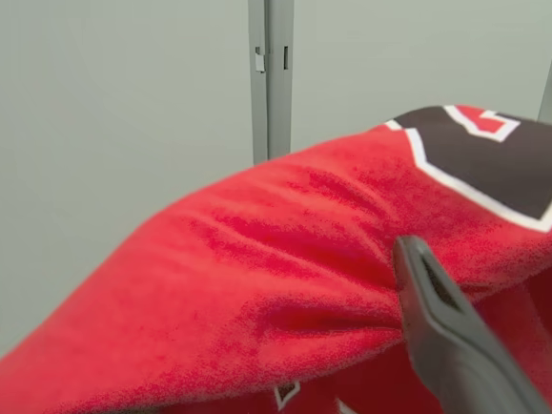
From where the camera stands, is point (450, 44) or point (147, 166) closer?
point (147, 166)

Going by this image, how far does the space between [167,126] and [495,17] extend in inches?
32.36

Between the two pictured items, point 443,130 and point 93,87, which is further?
point 93,87

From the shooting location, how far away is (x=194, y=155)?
68.0cm

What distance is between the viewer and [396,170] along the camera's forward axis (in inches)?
4.10

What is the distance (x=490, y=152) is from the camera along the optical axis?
10.3 centimetres

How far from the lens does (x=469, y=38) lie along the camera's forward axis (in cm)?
100.7

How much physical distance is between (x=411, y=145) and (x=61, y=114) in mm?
530

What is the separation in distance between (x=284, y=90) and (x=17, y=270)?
45.6 cm

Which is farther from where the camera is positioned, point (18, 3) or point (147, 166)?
point (147, 166)

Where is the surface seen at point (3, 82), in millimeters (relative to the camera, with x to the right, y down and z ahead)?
(-289, -132, 502)

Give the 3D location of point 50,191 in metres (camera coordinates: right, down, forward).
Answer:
(-0.271, -0.019, 0.567)

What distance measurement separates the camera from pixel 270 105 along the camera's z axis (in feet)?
2.440

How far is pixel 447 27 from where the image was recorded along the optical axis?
946mm

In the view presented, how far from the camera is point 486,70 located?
3.592 ft

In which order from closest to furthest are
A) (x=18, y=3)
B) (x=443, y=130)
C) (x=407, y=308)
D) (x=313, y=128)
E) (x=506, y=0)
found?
(x=407, y=308), (x=443, y=130), (x=18, y=3), (x=313, y=128), (x=506, y=0)

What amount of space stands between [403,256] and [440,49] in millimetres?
980

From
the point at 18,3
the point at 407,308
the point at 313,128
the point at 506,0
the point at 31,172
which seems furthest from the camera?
the point at 506,0

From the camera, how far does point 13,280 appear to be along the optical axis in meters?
0.571

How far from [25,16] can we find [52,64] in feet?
0.175

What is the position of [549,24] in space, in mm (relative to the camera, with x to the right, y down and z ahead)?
(723, -483, 1217)

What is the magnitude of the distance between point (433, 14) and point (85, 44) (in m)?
0.664

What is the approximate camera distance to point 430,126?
113 mm
